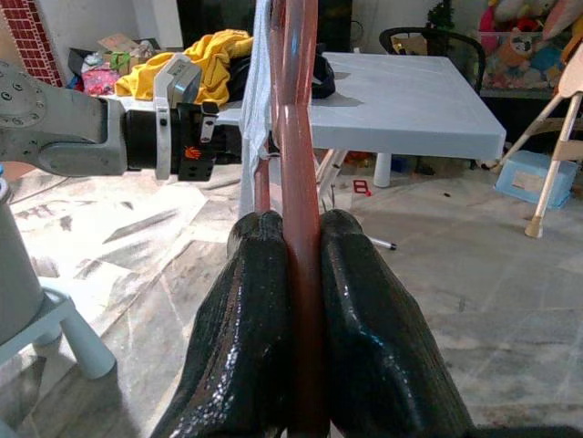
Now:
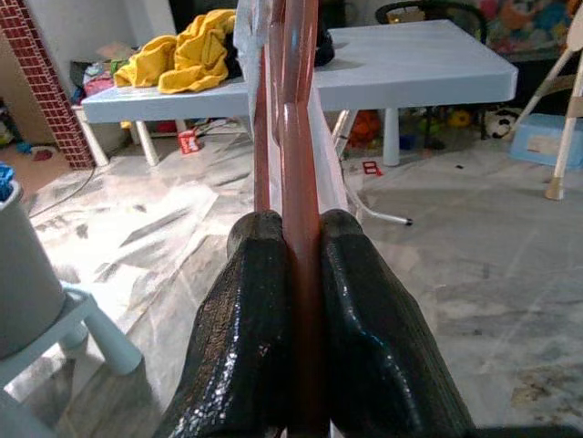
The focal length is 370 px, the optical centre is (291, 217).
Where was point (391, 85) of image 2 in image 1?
[386, 131]
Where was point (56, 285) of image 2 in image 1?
[34, 283]
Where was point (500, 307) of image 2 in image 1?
[473, 341]
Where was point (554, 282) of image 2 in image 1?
[525, 321]
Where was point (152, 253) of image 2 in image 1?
[135, 253]
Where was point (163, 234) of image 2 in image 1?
[148, 234]
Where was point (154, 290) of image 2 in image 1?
[134, 292]
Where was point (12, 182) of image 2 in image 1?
[1, 179]
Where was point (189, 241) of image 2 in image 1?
[174, 244]
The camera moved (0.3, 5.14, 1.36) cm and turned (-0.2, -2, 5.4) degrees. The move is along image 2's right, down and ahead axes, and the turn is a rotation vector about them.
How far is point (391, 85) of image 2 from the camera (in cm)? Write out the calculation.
In image 1: (386, 131)
Lens distortion: small
Without the rotation = (386, 131) rotated by (0.2, 2, -5.4) degrees = (391, 120)
Shift in y = 120 - 85 = 35 px
Pixels from centre = 120 - 217 = -97 px
Depth = (focal length · move down - pixels from centre · move ahead) / shift = (370 · 5.14 - (-97) · 1.36) / 35 = (1901.8 - (-131.92)) / 35 = 2033.72 / 35 = 58.1 cm
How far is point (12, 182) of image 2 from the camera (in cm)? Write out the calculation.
In image 1: (1, 179)
Lens distortion: small
Without the rotation = (1, 179) rotated by (0.2, 2, -5.4) degrees = (19, 205)
Shift in y = 205 - 182 = 23 px
Pixels from centre = 205 - 217 = -12 px
Depth = (focal length · move down - pixels from centre · move ahead) / shift = (370 · 5.14 - (-12) · 1.36) / 23 = (1901.8 - (-16.32)) / 23 = 1918.12 / 23 = 83.4 cm
